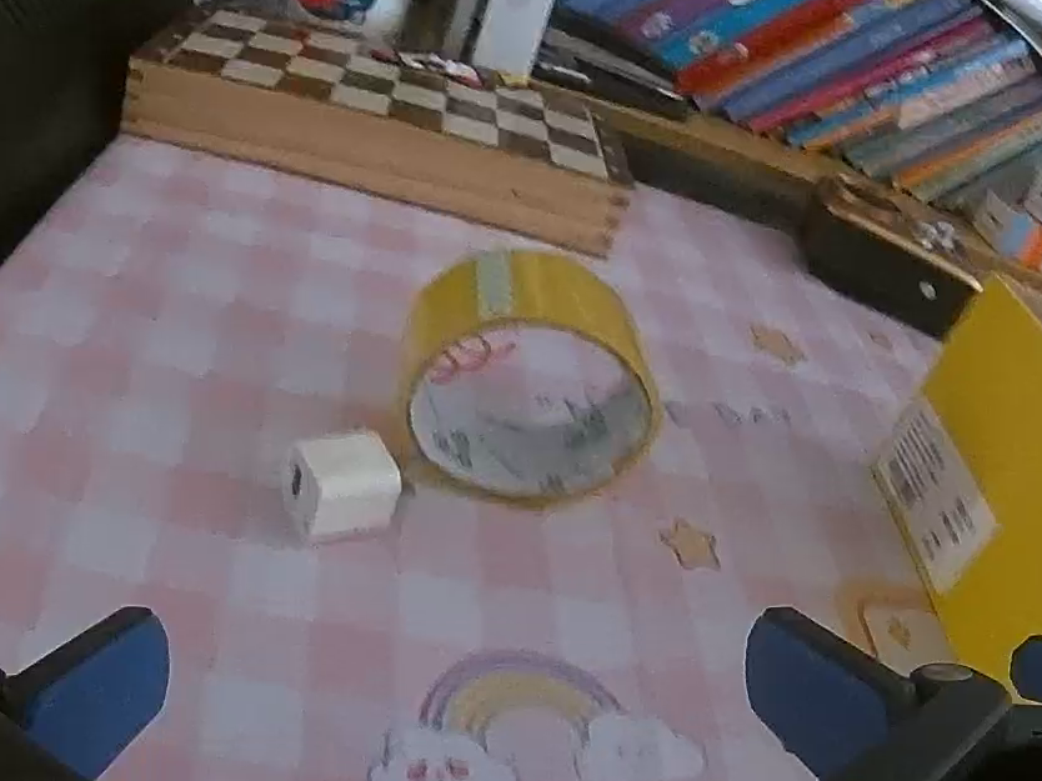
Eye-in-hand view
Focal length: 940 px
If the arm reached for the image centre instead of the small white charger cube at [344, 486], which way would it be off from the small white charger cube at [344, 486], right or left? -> right
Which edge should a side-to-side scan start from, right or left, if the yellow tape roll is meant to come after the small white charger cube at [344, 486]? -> left
